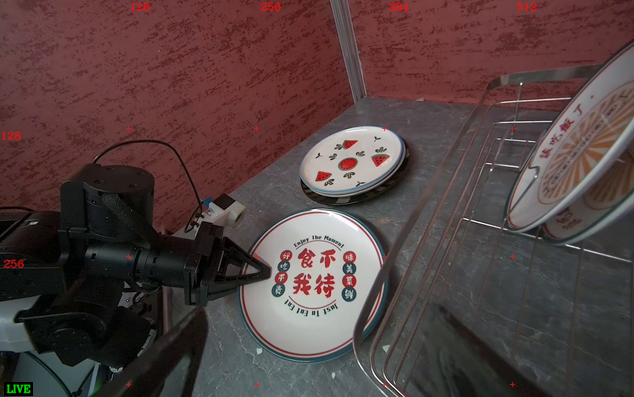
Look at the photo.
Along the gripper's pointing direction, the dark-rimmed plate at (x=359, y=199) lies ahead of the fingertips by 26.9cm.
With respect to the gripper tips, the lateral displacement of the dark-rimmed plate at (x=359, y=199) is 8.2cm right.
